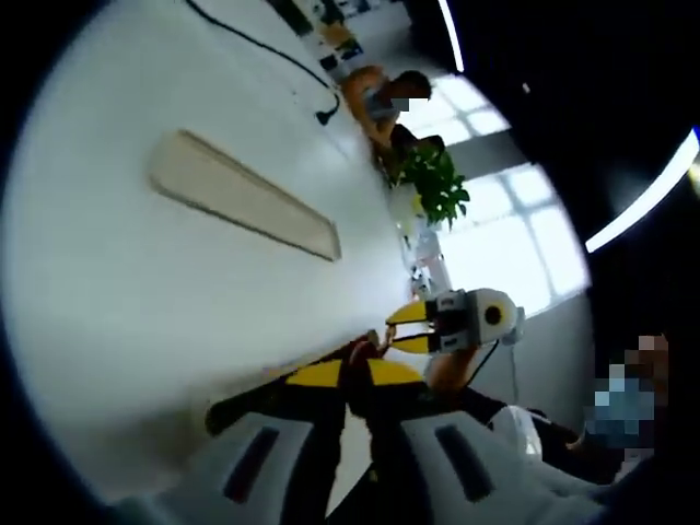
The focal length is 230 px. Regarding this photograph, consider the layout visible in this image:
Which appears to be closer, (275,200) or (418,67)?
(275,200)

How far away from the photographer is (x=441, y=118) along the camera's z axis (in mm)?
2840

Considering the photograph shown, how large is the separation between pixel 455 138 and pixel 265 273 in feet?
11.231

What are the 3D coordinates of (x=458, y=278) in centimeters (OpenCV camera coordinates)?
(114.4, 21.0, 237.5)

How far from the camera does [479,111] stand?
261.5 centimetres

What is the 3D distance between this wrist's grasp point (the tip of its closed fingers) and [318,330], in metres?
0.031

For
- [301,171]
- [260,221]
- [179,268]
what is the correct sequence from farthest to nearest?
[301,171], [260,221], [179,268]

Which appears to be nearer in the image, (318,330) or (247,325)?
(247,325)

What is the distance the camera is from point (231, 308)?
8.7 centimetres

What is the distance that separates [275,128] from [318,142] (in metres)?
0.107

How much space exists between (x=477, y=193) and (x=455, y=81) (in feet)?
7.996

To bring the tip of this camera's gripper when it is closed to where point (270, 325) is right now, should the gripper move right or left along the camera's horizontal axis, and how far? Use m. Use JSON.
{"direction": "left", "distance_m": 0.041}

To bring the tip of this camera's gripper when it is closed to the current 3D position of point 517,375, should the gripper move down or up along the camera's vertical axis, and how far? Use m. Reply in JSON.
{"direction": "down", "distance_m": 1.171}

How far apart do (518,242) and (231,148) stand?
2.817m

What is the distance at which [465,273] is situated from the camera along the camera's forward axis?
2.352m

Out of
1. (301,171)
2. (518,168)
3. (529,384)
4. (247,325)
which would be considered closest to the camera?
(247,325)

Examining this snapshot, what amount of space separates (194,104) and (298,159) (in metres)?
0.119

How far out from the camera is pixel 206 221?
0.086 m

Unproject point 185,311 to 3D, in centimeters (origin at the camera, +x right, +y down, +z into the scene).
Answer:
(-6.3, 1.9, 6.6)

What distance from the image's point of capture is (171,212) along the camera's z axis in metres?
0.068

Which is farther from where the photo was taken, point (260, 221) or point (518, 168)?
point (518, 168)

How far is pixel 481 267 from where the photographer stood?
7.500 ft

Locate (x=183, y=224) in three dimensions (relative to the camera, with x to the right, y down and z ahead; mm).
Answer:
(-71, -14, 74)

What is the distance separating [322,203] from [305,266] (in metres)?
0.082

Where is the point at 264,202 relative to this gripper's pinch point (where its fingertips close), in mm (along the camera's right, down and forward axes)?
(-55, -86, 7)

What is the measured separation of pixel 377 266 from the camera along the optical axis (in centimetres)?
33.8

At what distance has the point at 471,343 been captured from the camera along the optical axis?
0.252m
